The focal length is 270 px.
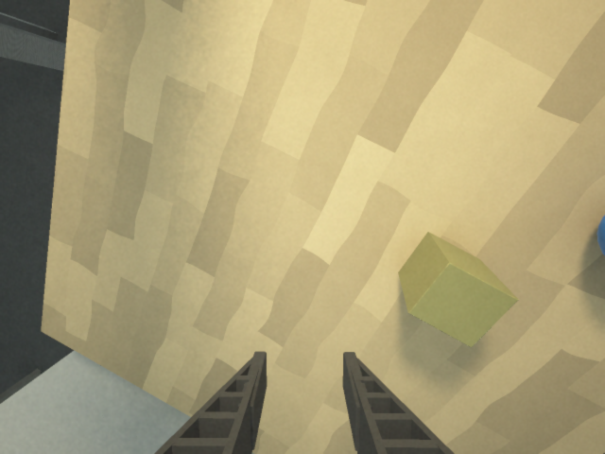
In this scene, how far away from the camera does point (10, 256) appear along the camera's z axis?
179.2 cm

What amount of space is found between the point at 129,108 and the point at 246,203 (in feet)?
0.500

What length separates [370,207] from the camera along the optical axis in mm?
255

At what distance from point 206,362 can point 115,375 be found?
12.13 inches

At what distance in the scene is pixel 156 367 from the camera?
1.266 ft

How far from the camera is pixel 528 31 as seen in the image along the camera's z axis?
19.4 centimetres

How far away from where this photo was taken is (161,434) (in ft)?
1.574

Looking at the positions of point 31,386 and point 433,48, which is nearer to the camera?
point 433,48

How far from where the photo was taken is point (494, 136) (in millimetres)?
217

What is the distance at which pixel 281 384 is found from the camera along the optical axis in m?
0.345

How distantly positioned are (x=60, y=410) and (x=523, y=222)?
69.9cm

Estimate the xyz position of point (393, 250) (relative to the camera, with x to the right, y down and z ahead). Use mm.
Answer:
(88, 22, 262)

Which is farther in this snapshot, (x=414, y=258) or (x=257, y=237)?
(x=257, y=237)

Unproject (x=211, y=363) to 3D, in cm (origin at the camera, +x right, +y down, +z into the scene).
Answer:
(-12.1, 18.1, 36.0)

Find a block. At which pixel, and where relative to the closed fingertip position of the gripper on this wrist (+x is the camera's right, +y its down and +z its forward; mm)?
[453, 290], offset (105, -31, 47)

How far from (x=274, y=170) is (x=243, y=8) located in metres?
0.135

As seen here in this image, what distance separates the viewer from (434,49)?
20.8 cm

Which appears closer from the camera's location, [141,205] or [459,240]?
[459,240]
